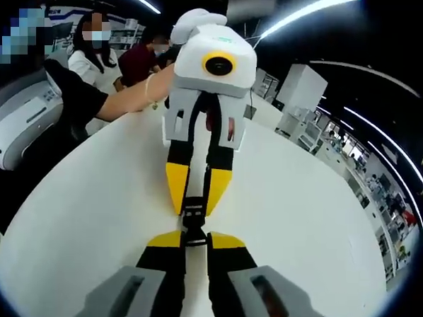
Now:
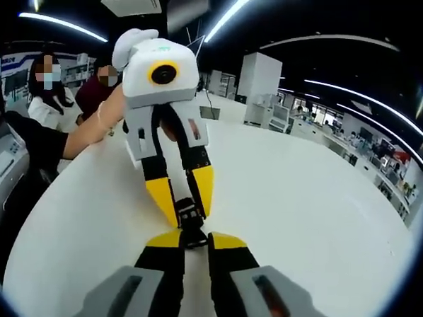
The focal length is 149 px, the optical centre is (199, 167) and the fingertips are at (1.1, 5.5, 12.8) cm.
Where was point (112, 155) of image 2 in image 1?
[146, 128]
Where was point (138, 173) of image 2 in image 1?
[163, 151]
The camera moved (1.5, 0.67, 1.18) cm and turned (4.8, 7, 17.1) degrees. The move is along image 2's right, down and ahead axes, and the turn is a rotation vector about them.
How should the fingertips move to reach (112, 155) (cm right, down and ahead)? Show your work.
Same point in image 1: (146, 128)
Lens distortion: too large to triangulate
Estimated depth ≈ 24.2 cm
Right of the camera ≈ -16.1 cm
Down from the camera ≈ -2.3 cm
From the fingertips = (right, down, depth) - fingertips = (-16.1, -2.3, 24.2) - (1.1, 5.5, 12.8) = (-17.2, -7.8, 11.4) cm
If I closed now, would that point be between the fingertips? no
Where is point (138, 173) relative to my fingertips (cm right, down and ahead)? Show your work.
Same point in image 1: (163, 151)
Lens distortion: too large to triangulate
Estimated depth ≈ 20.7 cm
Right of the camera ≈ -9.0 cm
Down from the camera ≈ 0.8 cm
From the fingertips = (right, down, depth) - fingertips = (-9.0, 0.8, 20.7) - (1.1, 5.5, 12.8) = (-10.1, -4.7, 7.9) cm
If I closed now, would that point be between the fingertips? no
